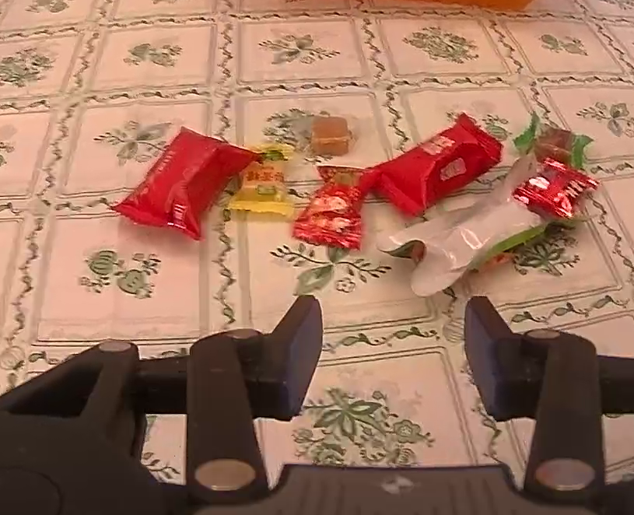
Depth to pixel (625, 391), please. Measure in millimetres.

87 mm

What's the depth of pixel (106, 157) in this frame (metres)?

0.314 m

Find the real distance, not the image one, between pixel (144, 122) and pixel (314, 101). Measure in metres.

0.105 m

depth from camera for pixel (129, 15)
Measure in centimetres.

40.1 cm

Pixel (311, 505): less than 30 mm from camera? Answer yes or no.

No

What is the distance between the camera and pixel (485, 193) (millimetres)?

306 mm

